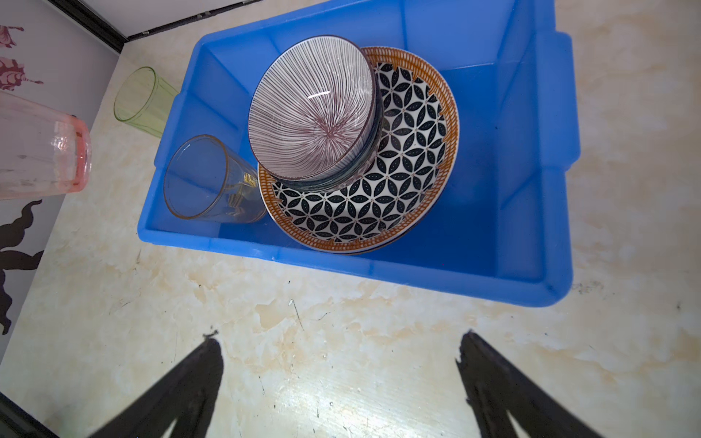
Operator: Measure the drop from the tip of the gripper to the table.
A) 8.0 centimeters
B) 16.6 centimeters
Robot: B
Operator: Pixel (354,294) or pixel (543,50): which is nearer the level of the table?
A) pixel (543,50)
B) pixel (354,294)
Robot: B
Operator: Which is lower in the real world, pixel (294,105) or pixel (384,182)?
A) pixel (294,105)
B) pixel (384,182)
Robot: B
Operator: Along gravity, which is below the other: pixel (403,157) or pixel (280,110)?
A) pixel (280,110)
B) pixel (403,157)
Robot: B
